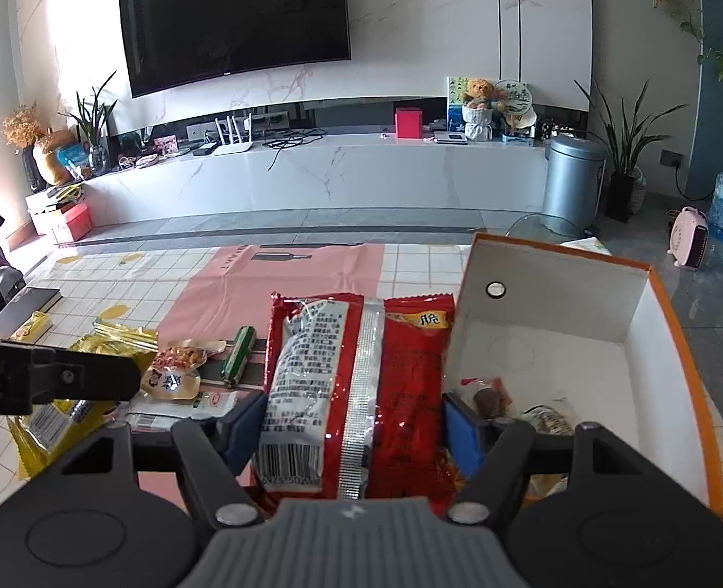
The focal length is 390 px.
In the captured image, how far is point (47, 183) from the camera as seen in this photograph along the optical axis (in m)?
1.936

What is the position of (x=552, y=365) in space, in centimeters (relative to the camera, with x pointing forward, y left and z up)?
(39.6, -21.1, -7.7)

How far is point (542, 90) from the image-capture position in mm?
1598

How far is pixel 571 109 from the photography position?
161.5cm

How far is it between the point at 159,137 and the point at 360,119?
115.5 cm

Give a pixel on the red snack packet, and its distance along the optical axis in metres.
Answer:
(360,389), 0.124 metres

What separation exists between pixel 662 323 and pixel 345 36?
169.6 centimetres

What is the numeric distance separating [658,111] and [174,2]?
8.288 ft

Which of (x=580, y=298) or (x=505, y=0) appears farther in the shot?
(x=505, y=0)

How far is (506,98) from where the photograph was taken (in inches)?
63.12

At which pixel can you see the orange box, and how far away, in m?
(677, 331), 0.269 m

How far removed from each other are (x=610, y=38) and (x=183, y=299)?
2.138 m

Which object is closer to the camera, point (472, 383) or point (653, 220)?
point (472, 383)

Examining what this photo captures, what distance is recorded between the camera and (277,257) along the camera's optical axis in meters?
0.624

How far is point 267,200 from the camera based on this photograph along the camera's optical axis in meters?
1.823

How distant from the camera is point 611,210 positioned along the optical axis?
1666 millimetres

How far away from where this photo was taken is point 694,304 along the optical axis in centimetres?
108.9

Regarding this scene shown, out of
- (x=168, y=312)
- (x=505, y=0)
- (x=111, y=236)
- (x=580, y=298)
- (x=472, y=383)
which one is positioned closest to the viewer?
(x=472, y=383)

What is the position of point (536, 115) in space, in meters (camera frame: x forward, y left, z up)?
(1.670, -0.862, 0.881)
